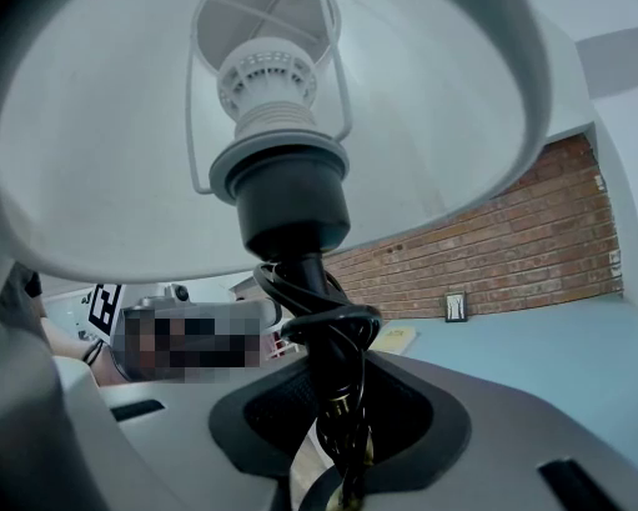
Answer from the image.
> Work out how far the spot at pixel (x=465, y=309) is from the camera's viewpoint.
0.719 metres
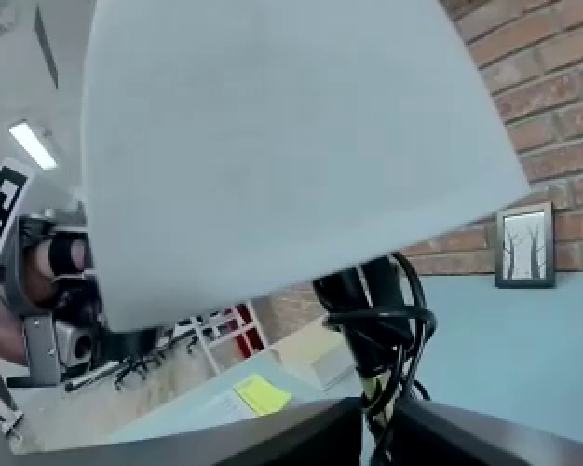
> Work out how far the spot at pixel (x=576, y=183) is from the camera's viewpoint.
0.307 metres
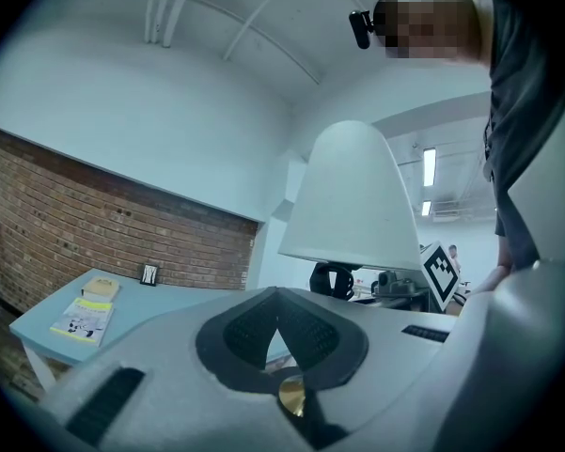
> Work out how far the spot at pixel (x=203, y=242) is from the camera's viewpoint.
1.055 metres
